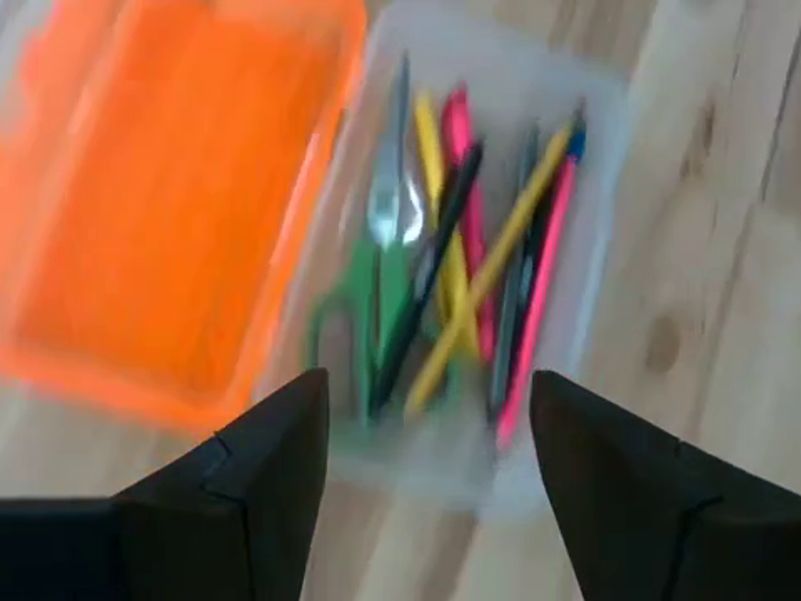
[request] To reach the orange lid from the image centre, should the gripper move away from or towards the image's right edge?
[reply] away from
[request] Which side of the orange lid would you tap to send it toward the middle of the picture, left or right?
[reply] left
